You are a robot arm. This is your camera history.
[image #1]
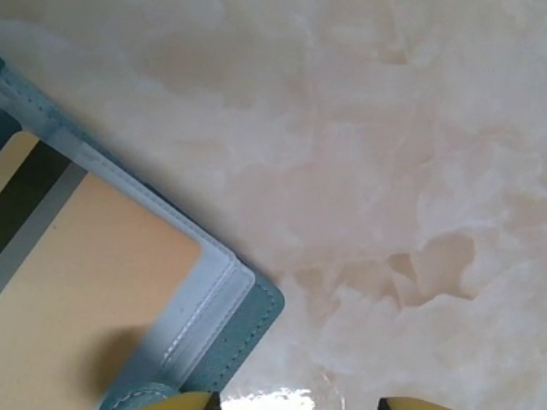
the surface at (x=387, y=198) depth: 19.4 cm.
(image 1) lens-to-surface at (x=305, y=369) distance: 19.1 cm.
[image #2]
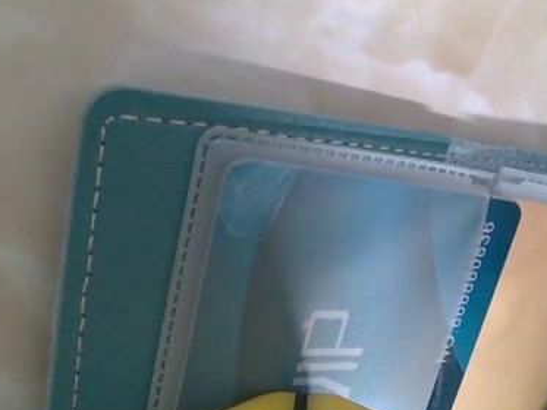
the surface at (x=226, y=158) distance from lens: 7.9 cm.
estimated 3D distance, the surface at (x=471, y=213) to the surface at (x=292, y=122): 3.5 cm.
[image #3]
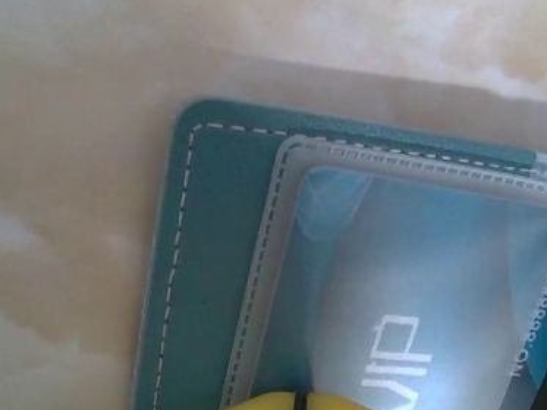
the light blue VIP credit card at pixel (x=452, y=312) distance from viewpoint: 9.7 cm.
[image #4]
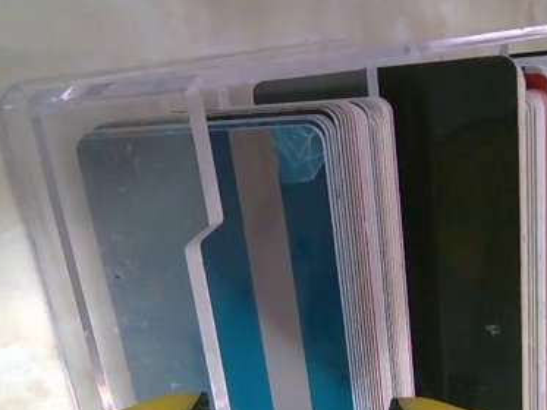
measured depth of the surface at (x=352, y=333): 10.0 cm.
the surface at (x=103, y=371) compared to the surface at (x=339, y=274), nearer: The surface at (x=339, y=274).
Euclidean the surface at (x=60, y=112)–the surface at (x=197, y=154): 3.9 cm.
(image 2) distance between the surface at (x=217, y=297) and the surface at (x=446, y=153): 4.4 cm.
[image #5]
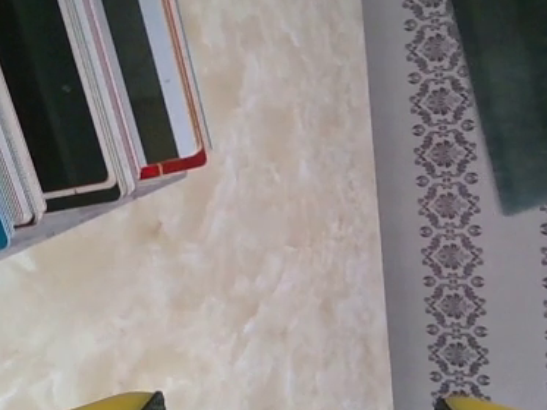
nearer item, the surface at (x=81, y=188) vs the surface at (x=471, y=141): The surface at (x=81, y=188).
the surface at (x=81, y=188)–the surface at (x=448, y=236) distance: 53.4 cm.
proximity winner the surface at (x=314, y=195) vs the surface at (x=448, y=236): The surface at (x=314, y=195).
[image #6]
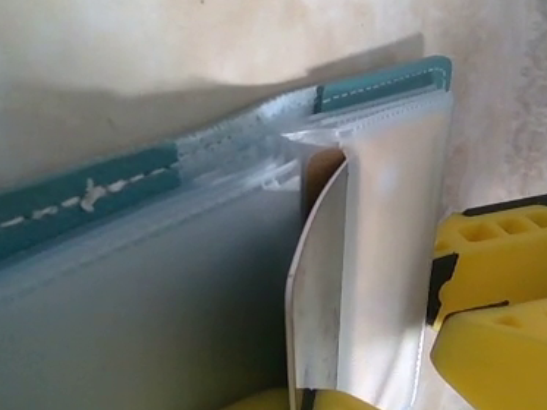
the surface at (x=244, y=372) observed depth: 9.4 cm.
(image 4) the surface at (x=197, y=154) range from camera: 9.7 cm.
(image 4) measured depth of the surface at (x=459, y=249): 10.8 cm.
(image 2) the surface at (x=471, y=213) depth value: 9.6 cm.
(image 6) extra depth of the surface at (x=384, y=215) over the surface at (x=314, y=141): 2.5 cm.
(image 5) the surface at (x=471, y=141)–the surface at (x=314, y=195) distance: 23.2 cm.
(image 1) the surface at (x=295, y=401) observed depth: 19.2 cm.
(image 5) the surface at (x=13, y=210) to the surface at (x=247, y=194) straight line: 23.8 cm.
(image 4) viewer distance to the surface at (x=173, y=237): 10.7 cm.
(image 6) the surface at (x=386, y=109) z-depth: 11.5 cm.
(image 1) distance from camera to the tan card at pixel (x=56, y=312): 14.0 cm.
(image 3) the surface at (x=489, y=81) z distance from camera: 9.9 cm.
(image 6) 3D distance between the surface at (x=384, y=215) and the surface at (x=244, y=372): 4.8 cm.
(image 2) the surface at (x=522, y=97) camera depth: 10.6 cm.
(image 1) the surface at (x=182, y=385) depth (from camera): 16.4 cm.
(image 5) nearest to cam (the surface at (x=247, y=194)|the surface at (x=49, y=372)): The surface at (x=49, y=372).
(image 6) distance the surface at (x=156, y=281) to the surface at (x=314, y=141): 3.7 cm.
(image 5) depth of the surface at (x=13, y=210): 17.8 cm.
